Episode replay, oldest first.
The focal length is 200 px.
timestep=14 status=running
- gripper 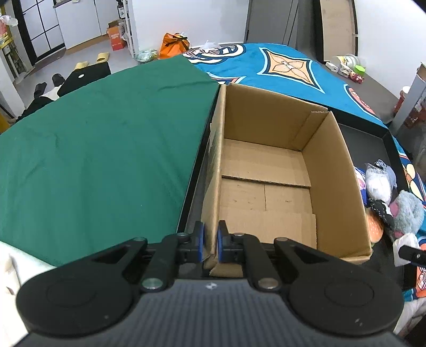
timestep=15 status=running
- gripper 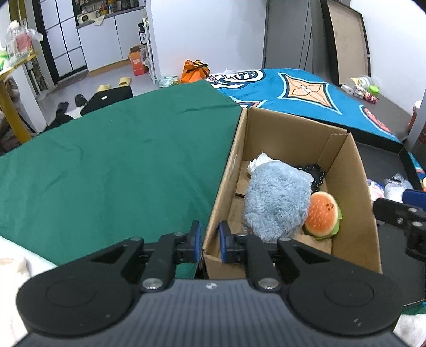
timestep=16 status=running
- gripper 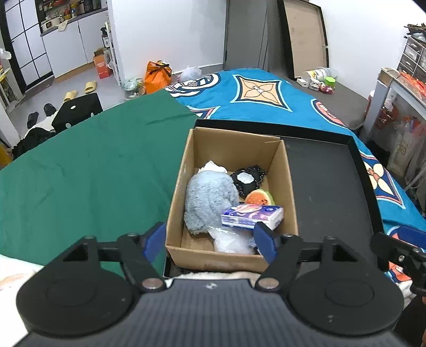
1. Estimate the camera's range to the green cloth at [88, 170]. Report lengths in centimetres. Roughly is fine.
40 cm
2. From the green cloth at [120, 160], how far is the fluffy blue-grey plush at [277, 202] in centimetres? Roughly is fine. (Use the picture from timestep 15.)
30 cm
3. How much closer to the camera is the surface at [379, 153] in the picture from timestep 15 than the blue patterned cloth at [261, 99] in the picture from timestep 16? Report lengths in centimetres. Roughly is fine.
25 cm
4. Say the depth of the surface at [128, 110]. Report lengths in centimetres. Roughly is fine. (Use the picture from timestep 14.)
36 cm
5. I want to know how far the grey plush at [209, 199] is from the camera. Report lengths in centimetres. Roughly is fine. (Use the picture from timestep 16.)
26 cm
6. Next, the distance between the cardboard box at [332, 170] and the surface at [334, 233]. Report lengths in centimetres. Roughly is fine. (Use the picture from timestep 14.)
7 cm
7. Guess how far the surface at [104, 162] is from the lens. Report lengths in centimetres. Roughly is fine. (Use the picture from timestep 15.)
35 cm
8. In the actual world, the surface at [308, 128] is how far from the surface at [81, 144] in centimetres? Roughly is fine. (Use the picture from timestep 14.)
39 cm
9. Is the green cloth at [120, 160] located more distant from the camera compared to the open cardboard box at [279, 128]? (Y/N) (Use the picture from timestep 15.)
Y
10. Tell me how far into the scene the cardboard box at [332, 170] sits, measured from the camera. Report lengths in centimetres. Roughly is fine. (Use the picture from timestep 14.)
20 cm
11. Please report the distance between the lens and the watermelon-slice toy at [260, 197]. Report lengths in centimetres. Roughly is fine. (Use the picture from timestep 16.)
30 cm
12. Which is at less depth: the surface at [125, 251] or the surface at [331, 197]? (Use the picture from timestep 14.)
The surface at [125, 251]
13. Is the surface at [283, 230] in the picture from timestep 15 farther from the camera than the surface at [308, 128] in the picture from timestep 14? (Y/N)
N
